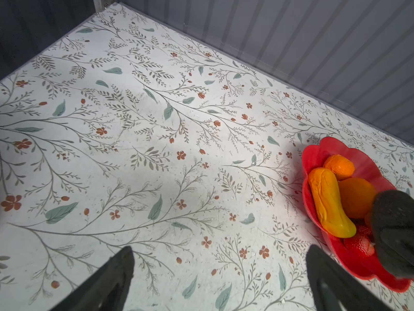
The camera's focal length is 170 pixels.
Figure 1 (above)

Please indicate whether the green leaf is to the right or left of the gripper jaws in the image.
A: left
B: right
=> A
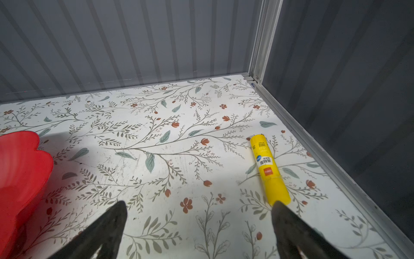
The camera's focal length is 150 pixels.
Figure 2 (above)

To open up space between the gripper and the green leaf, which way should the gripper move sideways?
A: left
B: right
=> A
